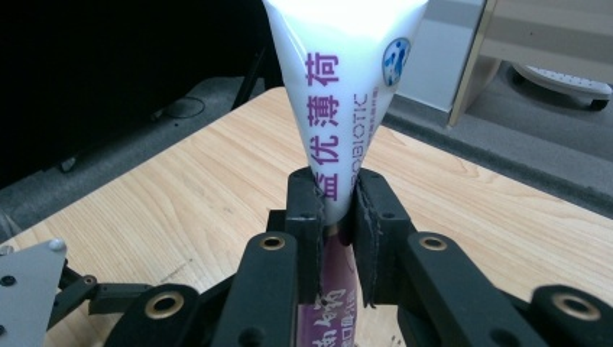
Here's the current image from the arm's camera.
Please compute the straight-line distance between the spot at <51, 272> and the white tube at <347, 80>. approx. 15 cm
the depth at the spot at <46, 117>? approx. 113 cm
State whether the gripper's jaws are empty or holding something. Holding something
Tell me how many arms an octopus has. An octopus has eight arms.
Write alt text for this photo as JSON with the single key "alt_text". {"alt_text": "A black robotic gripper squeezing a white and purple tube above a light wooden table"}
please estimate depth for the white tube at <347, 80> approx. 7 cm
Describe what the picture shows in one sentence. A black gripper pinches a white and purple tube with purple Chinese lettering over a light wood-grain tabletop, with a grey floor in the background.
